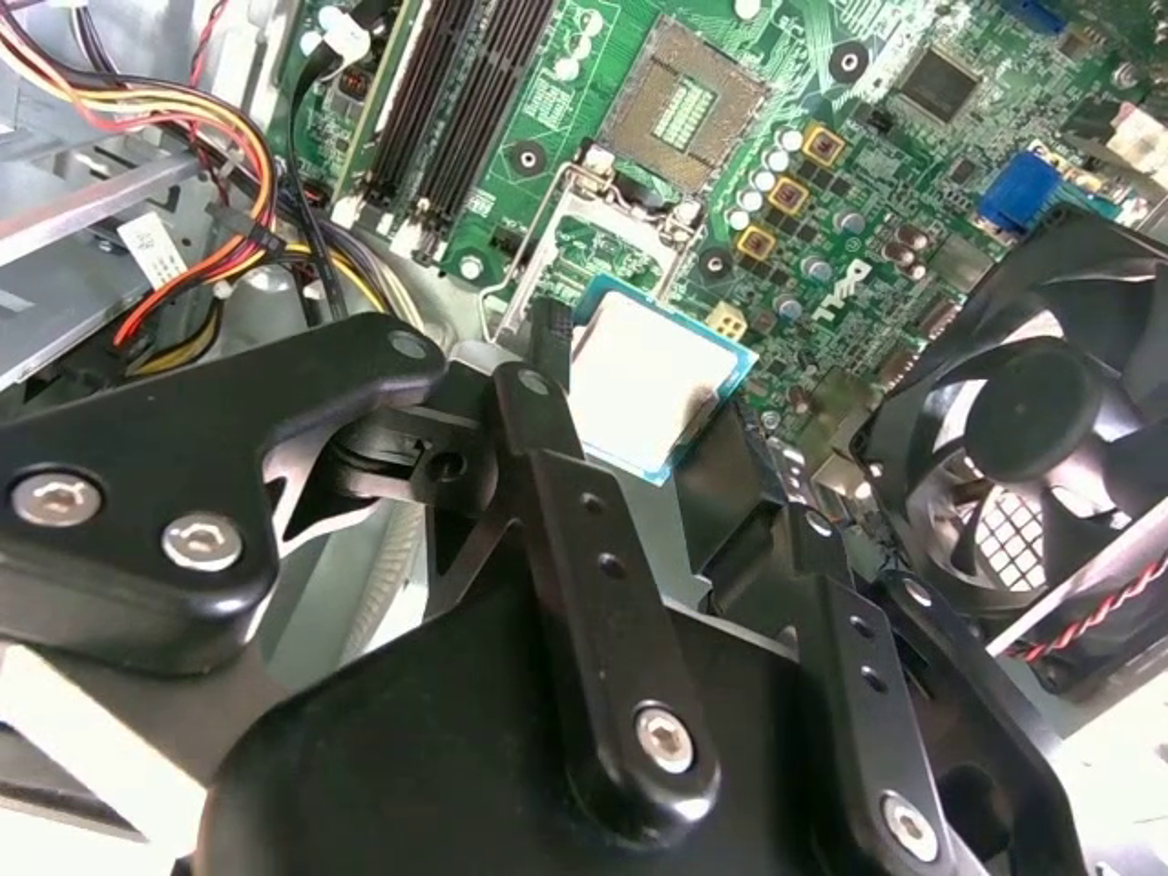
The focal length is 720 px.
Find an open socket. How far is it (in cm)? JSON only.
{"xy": [688, 95], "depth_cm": 22.9}
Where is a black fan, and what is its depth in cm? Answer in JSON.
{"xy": [1041, 440], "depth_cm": 17.1}
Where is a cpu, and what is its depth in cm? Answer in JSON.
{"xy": [648, 382], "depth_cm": 14.9}
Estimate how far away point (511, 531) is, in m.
0.090
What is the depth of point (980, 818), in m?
0.091
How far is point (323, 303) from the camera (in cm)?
27.9
